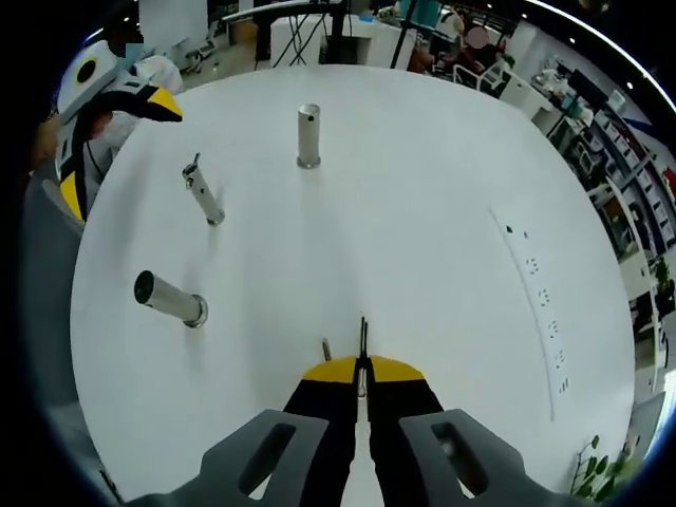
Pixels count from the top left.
1. Give me the depth of the spot at pixel [247, 129].
~23.1 centimeters
2. i need the depth for the held cotter pin at [363, 336]
~15.0 centimeters
3. Give an estimate of the distance between the held cotter pin at [363, 336] and the spot at pixel [487, 356].
~11.6 centimeters
4. How much extra depth does the spot at pixel [407, 92] have over the spot at pixel [219, 266]?
~17.8 centimeters
5. Guess how far the spot at pixel [463, 123] is from the lens.
~31.9 centimeters
